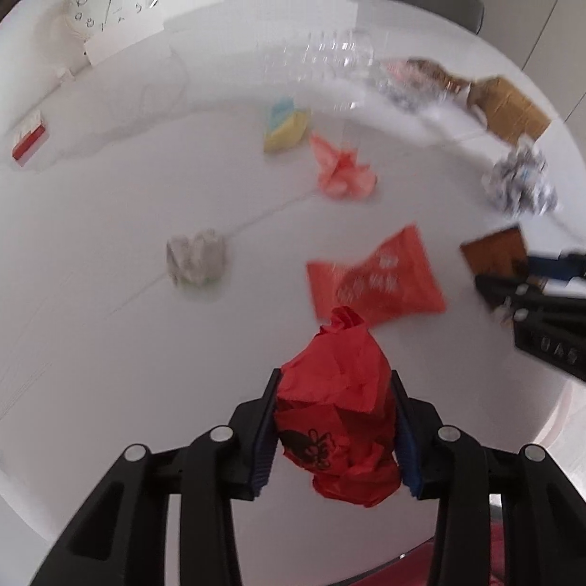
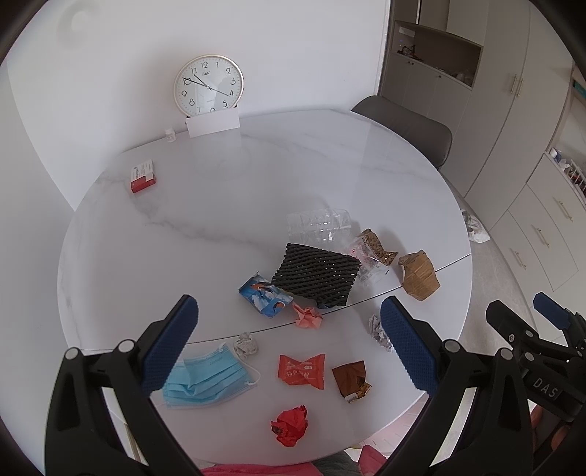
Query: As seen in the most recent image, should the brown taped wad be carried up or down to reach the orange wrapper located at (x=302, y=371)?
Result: down
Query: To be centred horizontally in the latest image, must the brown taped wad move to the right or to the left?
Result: left
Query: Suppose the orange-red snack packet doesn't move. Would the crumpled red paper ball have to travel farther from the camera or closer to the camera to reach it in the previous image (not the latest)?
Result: farther
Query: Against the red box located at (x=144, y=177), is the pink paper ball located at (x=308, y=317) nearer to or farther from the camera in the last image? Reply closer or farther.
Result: closer
